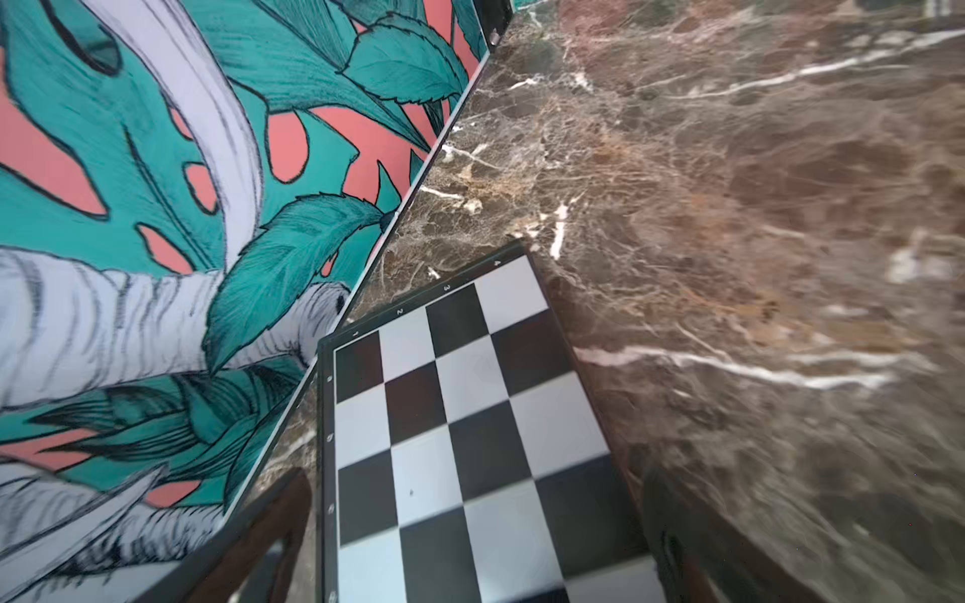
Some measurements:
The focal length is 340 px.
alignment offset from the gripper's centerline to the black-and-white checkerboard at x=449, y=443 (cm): 1 to the left, 4 down
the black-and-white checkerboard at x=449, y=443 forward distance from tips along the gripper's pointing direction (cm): 5
